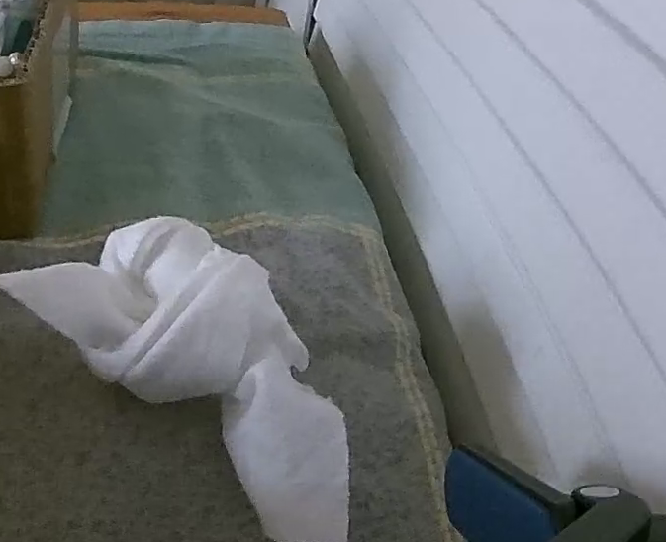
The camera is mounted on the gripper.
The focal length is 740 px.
[request] how far is the white cloth at pixel 202,337 from pixel 313,48 in real life
[reply] about 333 mm
[request] For this image, determine the depth of pixel 313,48.
[reply] about 461 mm
[request] What distance is the white cloth at pixel 202,337 from the camera at?
[reply] about 169 mm
[request] Which is the more distant of pixel 122,31 and pixel 648,368?
[reply] pixel 122,31
[request] in the picture how much farther away pixel 370,213 is than pixel 613,132
[reply] about 121 mm
[request] Quick one: depth of pixel 160,309?
[reply] about 171 mm
[request] What distance separates pixel 152,438 from the camera?
[reply] about 187 mm
